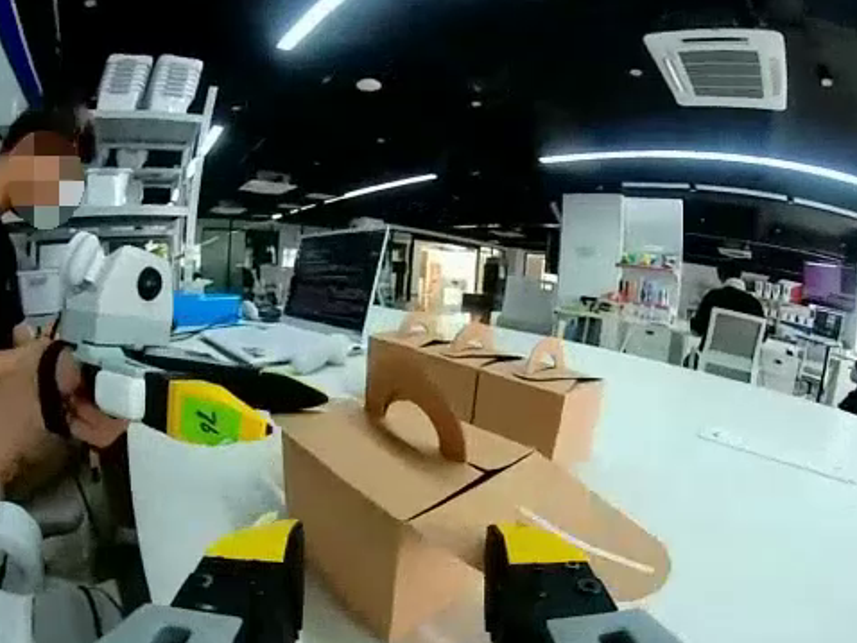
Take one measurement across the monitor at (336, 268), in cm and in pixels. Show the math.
Actual size ≈ 22.2 cm
Edges: (324, 324), (344, 232)
Apparent size = √((344 − 324)² + (324 − 232)²) = 94 px
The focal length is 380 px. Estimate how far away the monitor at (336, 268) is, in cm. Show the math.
Depth = focal length × actual size / apparent size = 380 × 22.2 / 94 = 89.7 cm
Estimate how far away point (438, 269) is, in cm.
543.0
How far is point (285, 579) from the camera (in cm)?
7.7
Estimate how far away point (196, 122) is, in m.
1.648
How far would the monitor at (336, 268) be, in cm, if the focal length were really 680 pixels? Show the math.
Depth = focal length × actual size / apparent size = 680 × 22.2 / 94 = 160.6 cm
